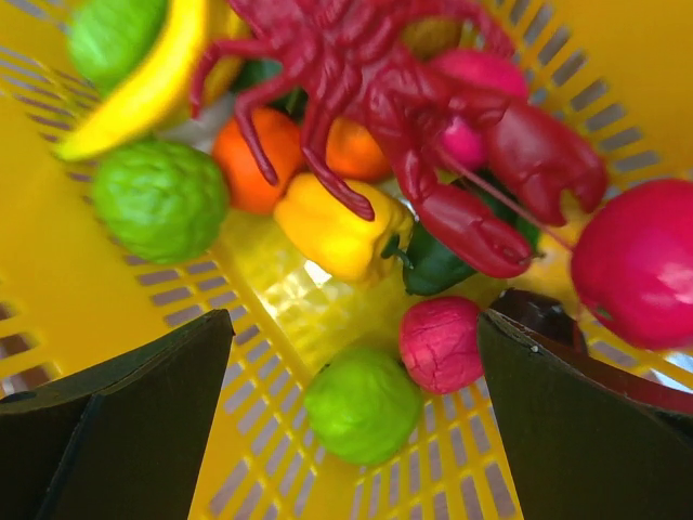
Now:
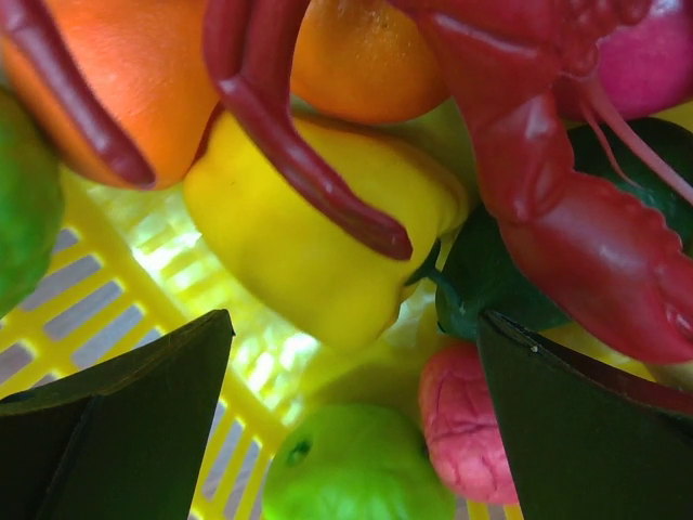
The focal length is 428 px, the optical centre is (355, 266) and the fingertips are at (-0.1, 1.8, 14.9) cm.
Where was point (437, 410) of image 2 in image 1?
[405, 329]
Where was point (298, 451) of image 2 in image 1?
[324, 367]
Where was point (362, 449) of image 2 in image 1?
[362, 357]
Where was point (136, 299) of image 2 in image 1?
[233, 288]
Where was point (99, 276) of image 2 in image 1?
[216, 271]
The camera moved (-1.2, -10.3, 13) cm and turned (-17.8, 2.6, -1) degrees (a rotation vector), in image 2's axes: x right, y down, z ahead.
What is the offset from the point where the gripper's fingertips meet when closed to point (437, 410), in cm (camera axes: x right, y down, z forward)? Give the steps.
Match in image 1: (405, 329)
Lens distortion: small
Corrected for the turn = (405, 329) rotated by (17.8, -2.6, 1) degrees = (385, 196)
Parallax in y = 196 - 410 = -214 px
Pixels from centre = 196 - 266 = -70 px
Depth = (focal length × move down - pixels from centre × move ahead) / parallax = (428 × (-10.3) - (-70) × 13) / (-214) = (-4408.4 - (-910)) / (-214) = -3498.4 / (-214) = 16.3 cm
Right of the camera = (x - centre x) × depth / focal length = (437 - 355) × 16.3 / 428 = 3.1 cm
Down from the camera = (y - centre y) × depth / focal length = (410 - 266) × 16.3 / 428 = 5.5 cm
Offset = (right, down, depth) - fingertips = (3.1, 5.5, 16.3) - (-0.1, 1.8, 14.9) = (3.2, 3.7, 1.4) cm
Would the fingertips close on that exact spot? no
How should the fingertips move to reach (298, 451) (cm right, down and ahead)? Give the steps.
Match in image 1: (324, 367)
Lens distortion: small
Corrected for the turn = (324, 367) rotated by (17.8, -2.6, 1) degrees = (305, 232)
Parallax in y = 232 - 451 = -219 px
Pixels from centre = 232 - 266 = -34 px
Depth = (focal length × move down - pixels from centre × move ahead) / parallax = (428 × (-10.3) - (-34) × 13) / (-219) = (-4408.4 - (-442)) / (-219) = -3966.4 / (-219) = 18.1 cm
Right of the camera = (x - centre x) × depth / focal length = (298 - 355) × 18.1 / 428 = -2.4 cm
Down from the camera = (y - centre y) × depth / focal length = (451 - 266) × 18.1 / 428 = 7.8 cm
Offset = (right, down, depth) - fingertips = (-2.4, 7.8, 18.1) - (-0.1, 1.8, 14.9) = (-2.3, 6.0, 3.2) cm
Would the fingertips close on that exact spot? no
